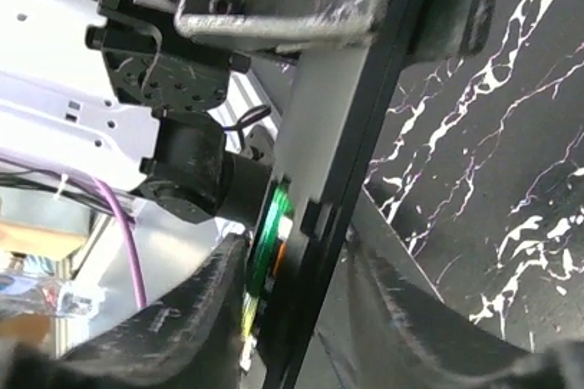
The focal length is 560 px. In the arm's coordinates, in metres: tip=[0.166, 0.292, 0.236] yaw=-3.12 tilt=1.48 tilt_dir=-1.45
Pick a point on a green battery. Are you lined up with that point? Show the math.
Green battery: pixel (269, 238)
Where the gripper would land, going straight down: (300, 248)
Gap right in the picture ≈ 0.005 m, ignoring height (the point only appears left of the landing spot because of the viewpoint)
Gap up in the picture ≈ -0.003 m
Picture right, in the arm's axes = (cos(yaw), sin(yaw)) = (cos(-3.12), sin(-3.12)) = (-1.000, -0.022)
Picture up, in the arm's axes = (-sin(yaw), cos(yaw)) = (0.022, -1.000)
Move = gap right × picture right + gap up × picture up = 0.005 × (-1.000, -0.022) + (-0.003) × (0.022, -1.000) = (-0.005, 0.003) m
Target = tip + move = (0.166, 0.292) + (-0.005, 0.003) = (0.161, 0.295) m
Length of the move = √((-0.005)² + 0.003²) = 0.006 m
Lined up (within 0.02 m)? 0.006 < 0.02, so yes
